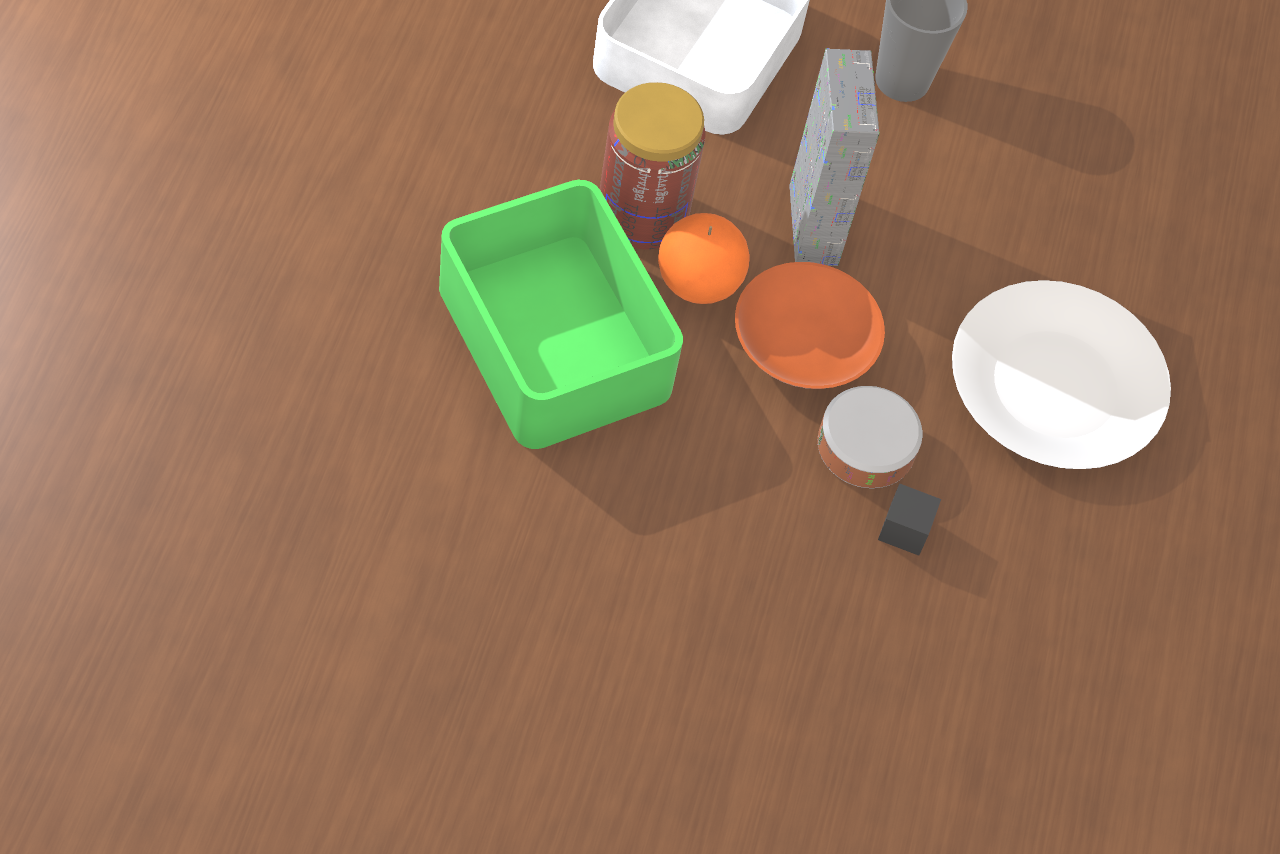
**Before the grasp: does the can fit within a 0.2 m grip aperture? Yes or no?**
yes

**Distance from the block at column 909, row 519 to the box at column 833, row 156?**
0.31 m

